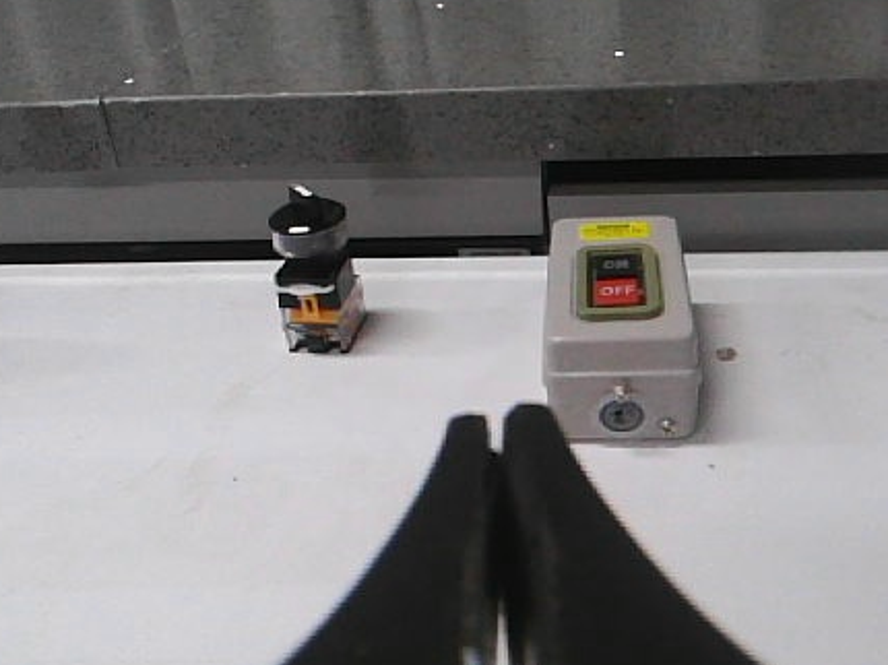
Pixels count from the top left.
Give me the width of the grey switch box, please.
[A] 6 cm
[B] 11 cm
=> A
